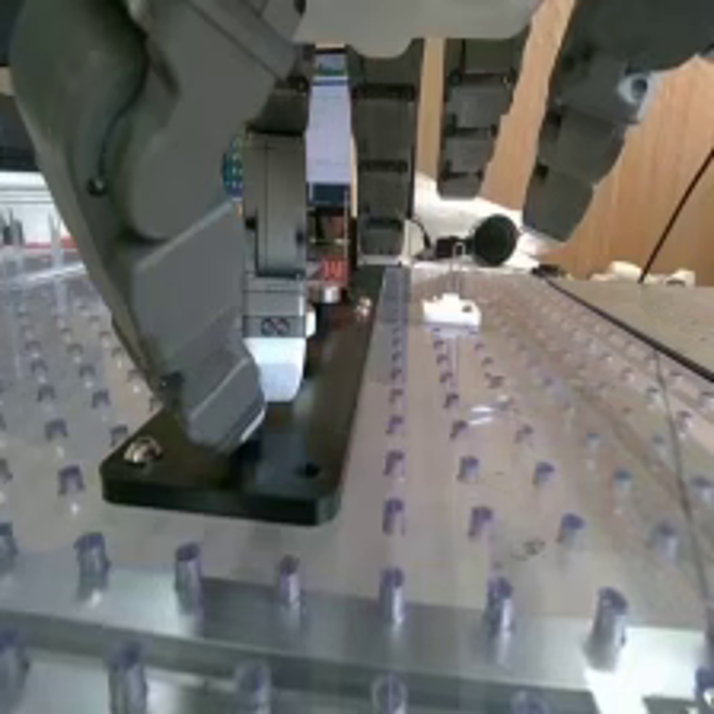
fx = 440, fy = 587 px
[request] What's the camera depth reading for the spot at pixel [597, 604] (centimetres)? Reply in plain English.
[reply] That's 9.8 centimeters.
[request] Which is further off, the spot at pixel [629, 619] or the spot at pixel [87, 129]? Reply in plain English.
[reply] Farther: the spot at pixel [629, 619]
[request] Which is the more faraway one, the spot at pixel [428, 451] or the spot at pixel [639, 527]? Reply in plain English.
[reply] I think the spot at pixel [428, 451].
[request] Estimate the camera's range to the spot at pixel [387, 584]. Answer in centimetres. Reply in plain English.
[reply] It's 9.9 centimeters away.
[request] What distance separates the spot at pixel [129, 629] from the camera (centimetres)? Reply in plain English.
[reply] The camera is 8.9 centimeters from the spot at pixel [129, 629].
[request] Any idea how far the spot at pixel [629, 619] is from the spot at pixel [639, 527] (centimetres)? Reply in plain English.
[reply] Straight line: 3.4 centimeters.
